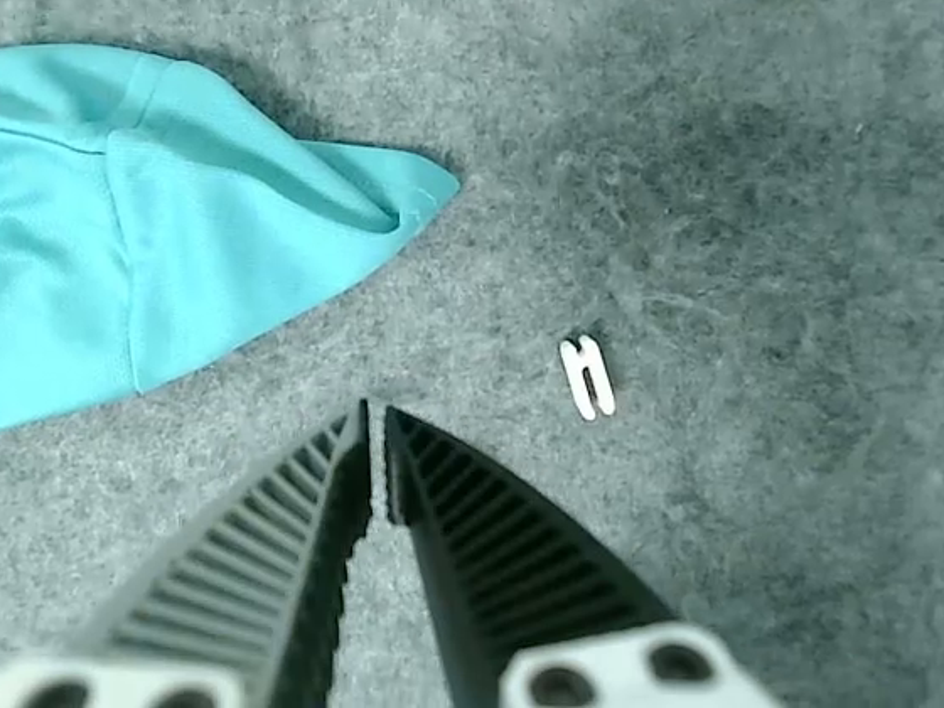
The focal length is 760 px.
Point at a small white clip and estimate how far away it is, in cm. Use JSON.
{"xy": [587, 376], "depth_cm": 19.8}
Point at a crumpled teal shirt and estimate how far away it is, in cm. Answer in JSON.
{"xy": [98, 238], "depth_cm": 19.6}
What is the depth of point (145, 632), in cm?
8.1
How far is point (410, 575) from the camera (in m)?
0.207
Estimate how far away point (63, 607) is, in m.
0.220
